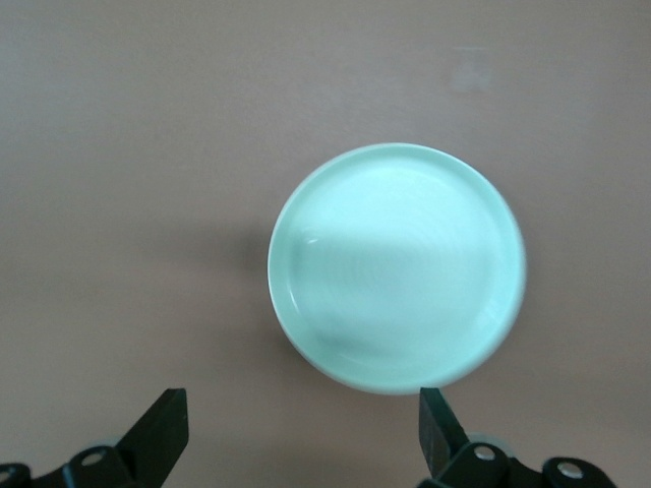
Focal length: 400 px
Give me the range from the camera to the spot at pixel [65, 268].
Roughly 32 cm from the viewpoint.
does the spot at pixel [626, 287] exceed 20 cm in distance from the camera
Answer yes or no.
Yes.
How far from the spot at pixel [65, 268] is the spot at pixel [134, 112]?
Somewhere around 14 cm.
